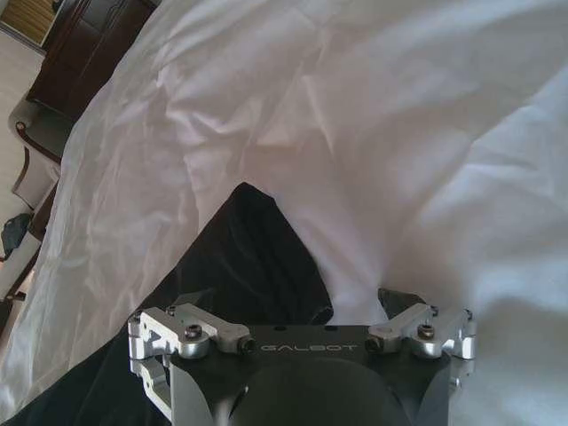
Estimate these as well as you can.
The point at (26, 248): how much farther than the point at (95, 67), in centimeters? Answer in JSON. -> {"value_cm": 50.9}
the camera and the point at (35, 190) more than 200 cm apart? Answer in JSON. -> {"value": true}
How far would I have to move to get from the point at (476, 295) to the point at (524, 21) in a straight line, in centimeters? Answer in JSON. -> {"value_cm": 14.2}
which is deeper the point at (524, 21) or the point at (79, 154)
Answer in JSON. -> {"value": "point at (79, 154)"}
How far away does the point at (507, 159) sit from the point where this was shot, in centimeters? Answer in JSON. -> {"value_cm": 16.1}
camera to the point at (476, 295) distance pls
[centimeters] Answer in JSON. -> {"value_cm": 15.6}
